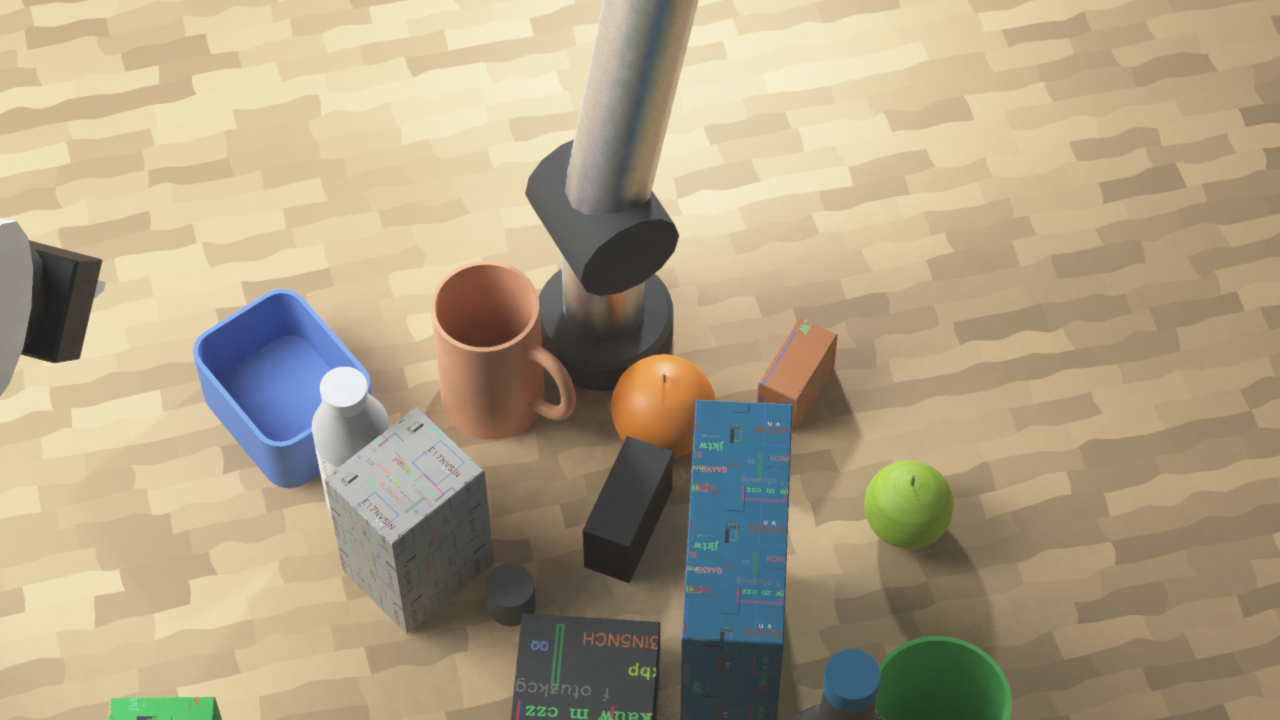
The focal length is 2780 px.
deeper object, the box near column 411, row 519 vs point column 963, row 16:
Point column 963, row 16.
point column 963, row 16 to the cylinder near column 510, row 594 dist:
2 feet.
distance camera to the cylinder near column 510, row 594:
6 feet.
the block near column 628, row 509 distance from viewpoint:
6 feet.
distance from point column 163, row 425 to the block near column 628, row 509:
1 foot.
